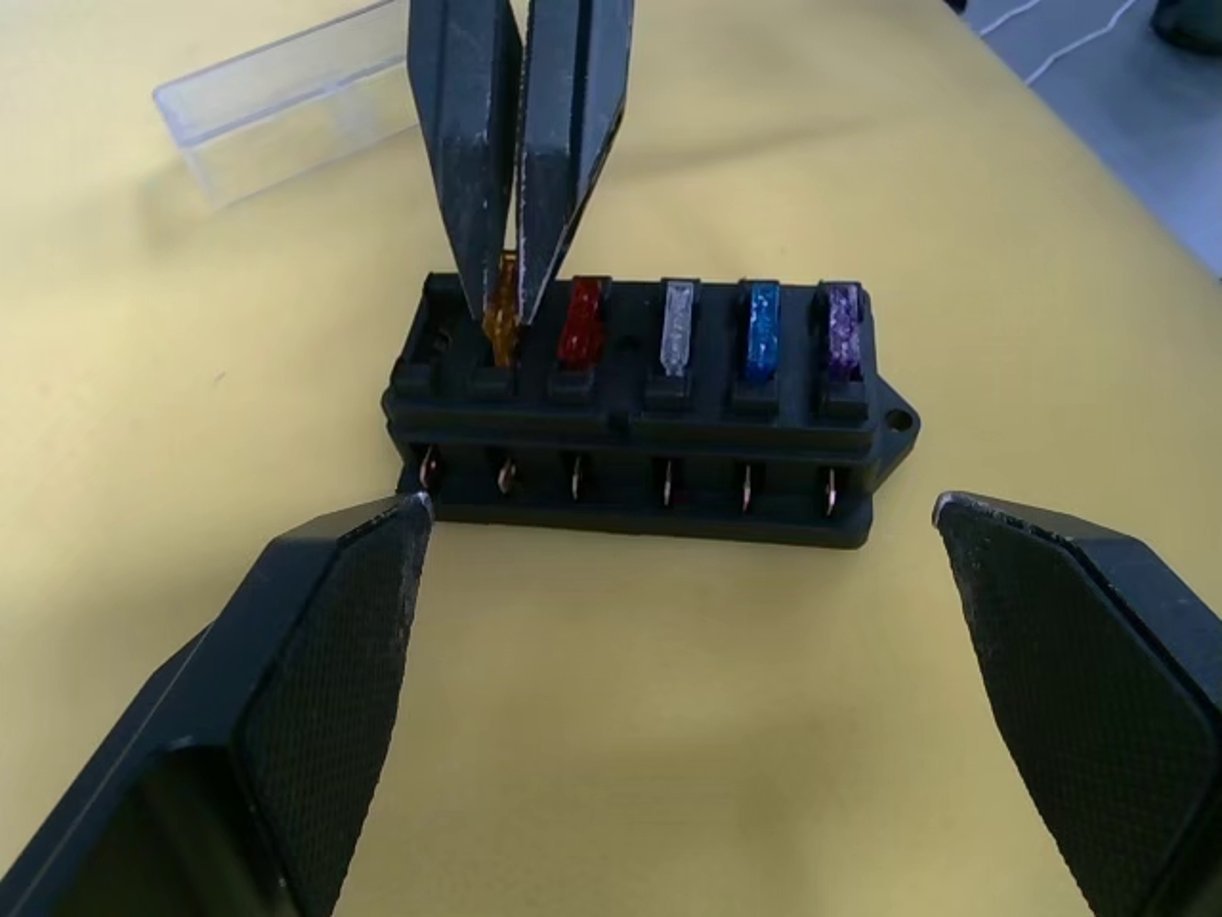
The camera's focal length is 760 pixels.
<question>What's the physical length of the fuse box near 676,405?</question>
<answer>4.3 inches</answer>
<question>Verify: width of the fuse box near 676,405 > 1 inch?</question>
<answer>yes</answer>
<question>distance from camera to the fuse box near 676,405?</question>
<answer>5.4 inches</answer>
